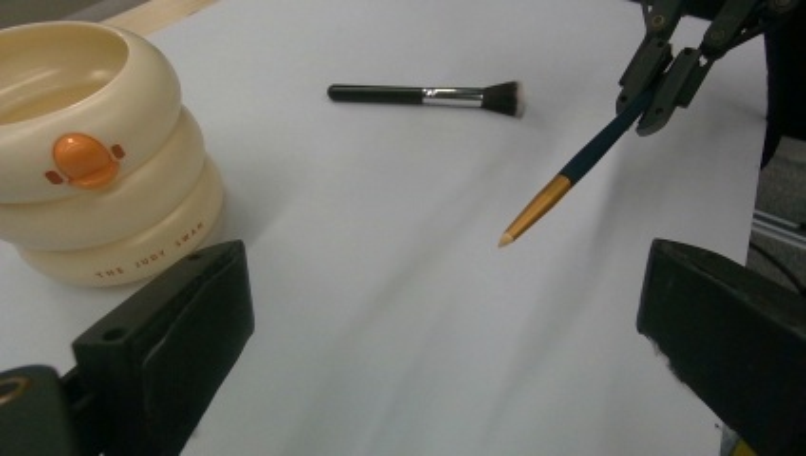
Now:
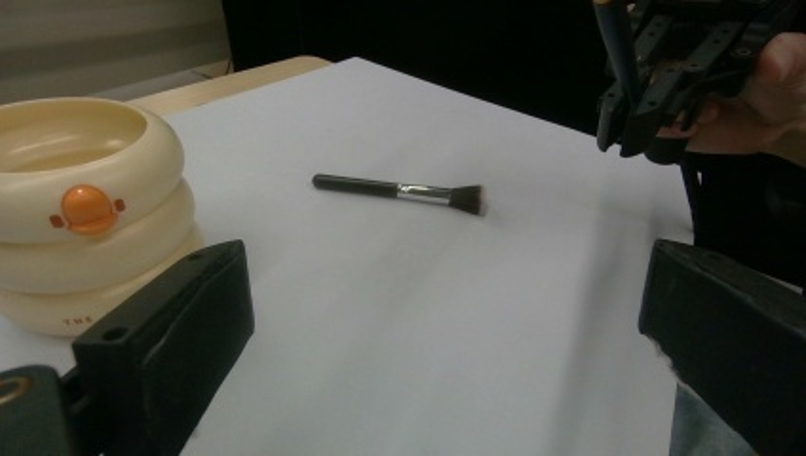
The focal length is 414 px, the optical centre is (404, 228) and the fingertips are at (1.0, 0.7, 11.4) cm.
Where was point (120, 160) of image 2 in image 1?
[107, 97]
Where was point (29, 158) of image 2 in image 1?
[13, 102]
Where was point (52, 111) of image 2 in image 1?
[20, 42]
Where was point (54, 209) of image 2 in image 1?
[47, 165]
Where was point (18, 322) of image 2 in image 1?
[54, 276]
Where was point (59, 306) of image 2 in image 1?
[89, 260]
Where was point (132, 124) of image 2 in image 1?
[113, 49]
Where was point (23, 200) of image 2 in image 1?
[10, 158]
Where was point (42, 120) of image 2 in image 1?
[13, 55]
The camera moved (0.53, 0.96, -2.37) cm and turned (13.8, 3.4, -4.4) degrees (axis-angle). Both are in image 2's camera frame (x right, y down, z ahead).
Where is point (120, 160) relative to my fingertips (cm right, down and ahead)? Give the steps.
Match in image 1: (107, 97)
Lens distortion: small
Corrected for the turn = (107, 97) rotated by (-13.8, -3.4, 4.4) degrees = (92, 175)
Disparity in x = 92 - 120 = -28 px
Pixels from centre = 92 - 404 = -312 px
Depth = (focal length * move right - pixels from centre * move ahead) / disparity = (414 * 0.53 - (-312) * (-2.37)) / (-28) = (219.42 - 739.44) / (-28) = -520.02 / (-28) = 18.6 cm
Right of the camera = (x - centre x) * depth / focal length = (120 - 404) * 18.6 / 414 = -12.8 cm
Down from the camera = (y - centre y) * depth / focal length = (160 - 228) * 18.6 / 414 = -3.1 cm
Offset = (right, down, depth) - fingertips = (-12.8, -3.1, 18.6) - (1.0, 0.7, 11.4) = (-13.8, -3.8, 7.2) cm
Would the fingertips close on that exact spot? no
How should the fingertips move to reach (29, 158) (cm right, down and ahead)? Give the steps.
Match in image 1: (13, 102)
Lens distortion: small
Corrected for the turn = (13, 102) rotated by (-13.8, -3.4, 4.4) degrees = (-6, 171)
Disparity in x = -6 - 29 = -35 px
Pixels from centre = -6 - 404 = -410 px
Depth = (focal length * move right - pixels from centre * move ahead) / disparity = (414 * 0.53 - (-410) * (-2.37)) / (-35) = (219.42 - 971.7) / (-35) = -752.28 / (-35) = 21.5 cm
Right of the camera: about -19.7 cm
Down from the camera: about -3.7 cm
Offset = (right, down, depth) - fingertips = (-19.7, -3.7, 21.5) - (1.0, 0.7, 11.4) = (-20.7, -4.4, 10.1) cm
Would the fingertips close on that exact spot? no
